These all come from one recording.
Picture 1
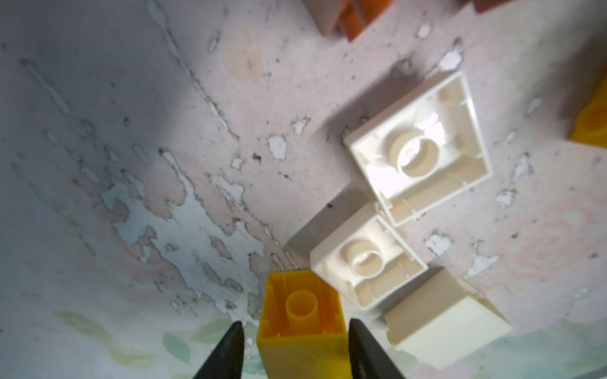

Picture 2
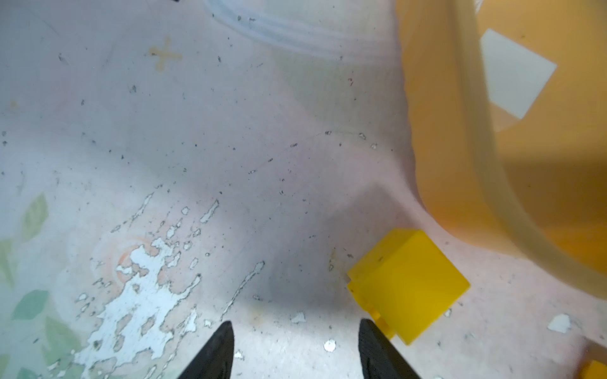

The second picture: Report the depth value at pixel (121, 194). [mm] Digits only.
135

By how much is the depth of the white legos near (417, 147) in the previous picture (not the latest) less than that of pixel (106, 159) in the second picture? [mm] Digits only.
67

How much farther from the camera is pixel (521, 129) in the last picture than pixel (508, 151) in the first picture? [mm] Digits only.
48

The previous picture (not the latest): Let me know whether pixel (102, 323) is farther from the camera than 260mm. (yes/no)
No.

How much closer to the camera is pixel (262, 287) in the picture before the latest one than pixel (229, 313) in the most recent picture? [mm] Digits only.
23

